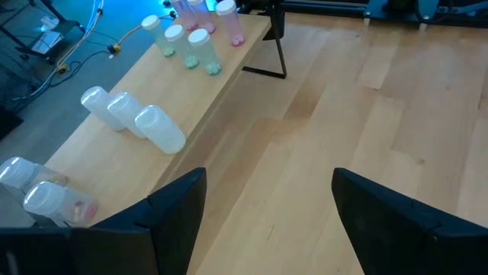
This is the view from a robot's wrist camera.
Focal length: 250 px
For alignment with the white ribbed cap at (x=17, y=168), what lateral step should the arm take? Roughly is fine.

left: 28 cm

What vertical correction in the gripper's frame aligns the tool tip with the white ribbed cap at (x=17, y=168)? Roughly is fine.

down: 7 cm

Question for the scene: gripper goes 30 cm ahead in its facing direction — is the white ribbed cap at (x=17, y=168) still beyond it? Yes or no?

no

